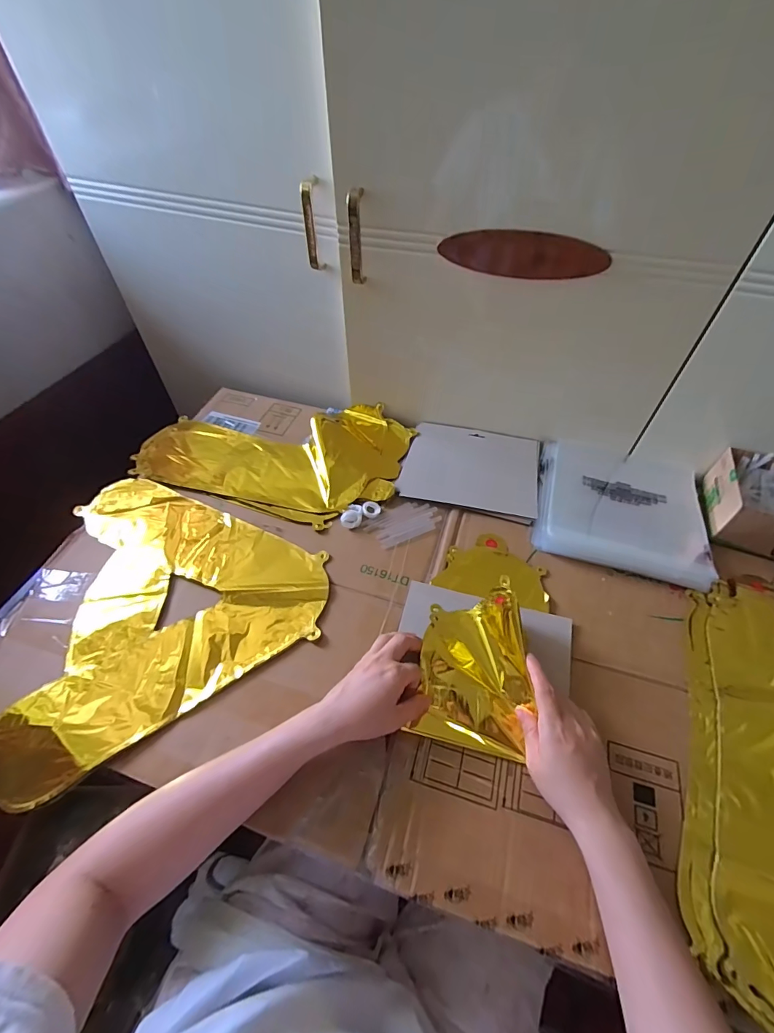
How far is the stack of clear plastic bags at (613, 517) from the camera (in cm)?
59.9
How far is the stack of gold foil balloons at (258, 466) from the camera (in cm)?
66.4
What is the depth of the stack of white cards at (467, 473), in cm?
64.2
